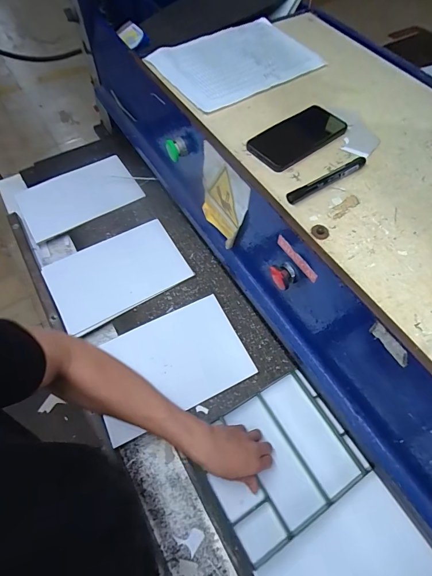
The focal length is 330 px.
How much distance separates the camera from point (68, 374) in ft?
1.349

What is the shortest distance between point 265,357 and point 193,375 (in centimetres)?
14.9

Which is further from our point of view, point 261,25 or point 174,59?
point 261,25

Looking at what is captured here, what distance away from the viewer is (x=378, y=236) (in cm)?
44.0

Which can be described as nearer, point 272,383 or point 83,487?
point 83,487

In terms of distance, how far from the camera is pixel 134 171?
93.7cm

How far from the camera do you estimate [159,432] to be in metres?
0.461

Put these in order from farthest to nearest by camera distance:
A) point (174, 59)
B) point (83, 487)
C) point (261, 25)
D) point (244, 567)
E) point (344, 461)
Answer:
point (261, 25), point (174, 59), point (344, 461), point (244, 567), point (83, 487)

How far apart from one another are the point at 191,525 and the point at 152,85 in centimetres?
80.0

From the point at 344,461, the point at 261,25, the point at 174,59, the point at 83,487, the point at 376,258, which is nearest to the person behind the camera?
the point at 83,487

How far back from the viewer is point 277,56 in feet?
2.129

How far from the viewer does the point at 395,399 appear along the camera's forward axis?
414 mm

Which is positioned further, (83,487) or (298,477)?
(298,477)

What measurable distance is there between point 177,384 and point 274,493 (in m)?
0.247

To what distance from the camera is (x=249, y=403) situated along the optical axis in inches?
24.40

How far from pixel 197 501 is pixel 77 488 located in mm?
333

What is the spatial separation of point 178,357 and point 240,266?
221 millimetres

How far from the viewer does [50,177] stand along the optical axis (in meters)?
0.923

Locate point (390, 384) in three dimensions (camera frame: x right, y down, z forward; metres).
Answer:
(0.214, 0.118, 0.409)

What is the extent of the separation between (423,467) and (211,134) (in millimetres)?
566

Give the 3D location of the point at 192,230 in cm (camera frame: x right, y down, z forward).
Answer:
(-6.1, -14.8, 85.5)

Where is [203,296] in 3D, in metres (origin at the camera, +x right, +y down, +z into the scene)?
(-0.029, 0.019, 0.745)

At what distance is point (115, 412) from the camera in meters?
0.444
